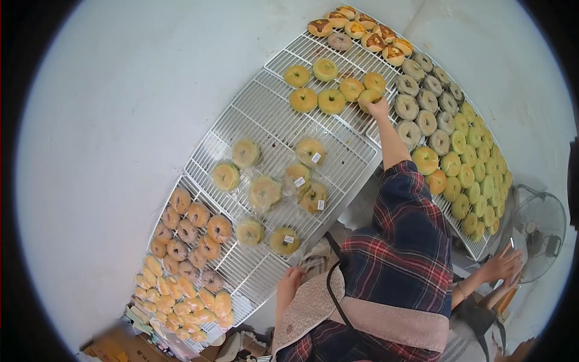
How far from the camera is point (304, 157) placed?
0.569 meters

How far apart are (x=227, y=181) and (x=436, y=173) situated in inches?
29.96

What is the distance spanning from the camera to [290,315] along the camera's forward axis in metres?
0.298

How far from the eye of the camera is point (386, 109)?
488mm

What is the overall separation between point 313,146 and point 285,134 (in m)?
0.116

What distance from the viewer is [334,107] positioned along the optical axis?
58.6cm

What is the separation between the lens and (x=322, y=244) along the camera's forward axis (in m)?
0.606

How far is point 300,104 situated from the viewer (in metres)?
0.598

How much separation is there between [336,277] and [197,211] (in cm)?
54.1

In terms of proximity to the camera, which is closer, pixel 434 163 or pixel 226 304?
pixel 434 163

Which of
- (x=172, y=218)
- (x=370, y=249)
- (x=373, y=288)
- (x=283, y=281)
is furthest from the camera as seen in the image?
(x=172, y=218)

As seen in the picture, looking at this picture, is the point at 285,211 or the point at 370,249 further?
the point at 285,211

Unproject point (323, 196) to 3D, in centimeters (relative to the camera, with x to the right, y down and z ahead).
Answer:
(7.7, 4.1, 59.8)

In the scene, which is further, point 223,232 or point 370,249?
point 223,232

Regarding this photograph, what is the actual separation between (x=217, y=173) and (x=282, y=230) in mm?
301

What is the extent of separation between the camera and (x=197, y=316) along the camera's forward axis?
59.9cm

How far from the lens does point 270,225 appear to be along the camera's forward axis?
635 mm

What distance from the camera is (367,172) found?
2.054 ft

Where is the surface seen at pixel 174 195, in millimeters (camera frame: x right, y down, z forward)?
(-495, 46, 613)

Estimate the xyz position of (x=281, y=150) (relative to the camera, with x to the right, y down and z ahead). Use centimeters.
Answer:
(-6.4, -11.4, 64.1)

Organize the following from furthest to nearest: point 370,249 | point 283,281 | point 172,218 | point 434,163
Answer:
point 172,218 → point 434,163 → point 283,281 → point 370,249

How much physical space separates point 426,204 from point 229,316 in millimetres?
830

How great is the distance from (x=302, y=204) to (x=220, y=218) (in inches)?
11.62
